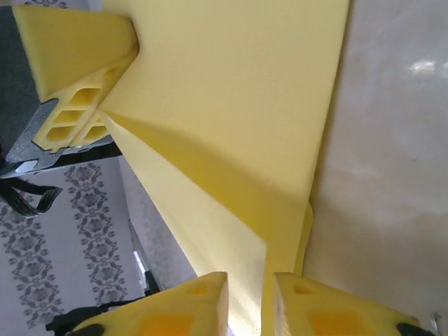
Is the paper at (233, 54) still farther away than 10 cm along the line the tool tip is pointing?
no
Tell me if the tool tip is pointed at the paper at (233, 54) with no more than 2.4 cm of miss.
no
